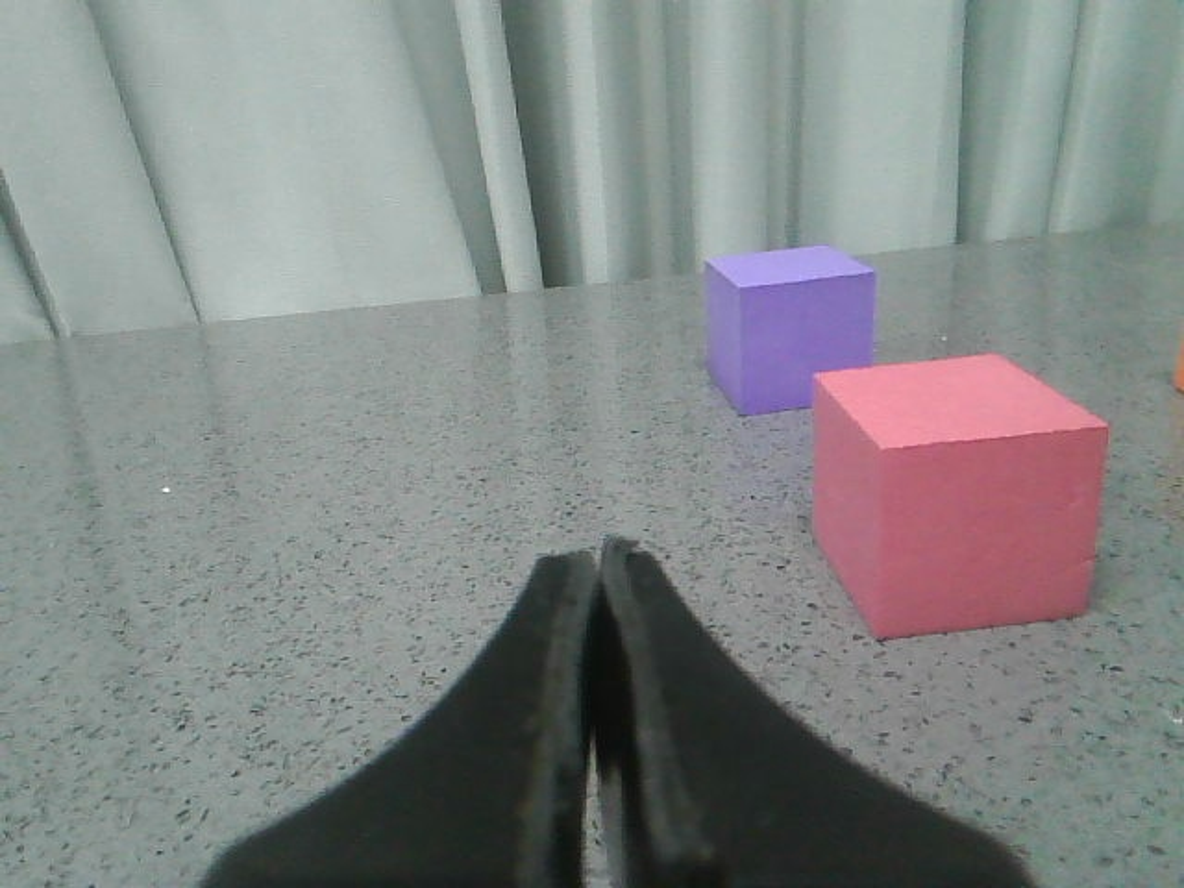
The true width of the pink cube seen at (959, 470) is 8.3 centimeters.
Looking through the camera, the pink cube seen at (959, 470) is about 23.4 centimeters away.
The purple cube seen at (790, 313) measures 7.7 centimeters across.
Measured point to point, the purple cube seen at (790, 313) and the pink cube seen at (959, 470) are 16.6 centimeters apart.
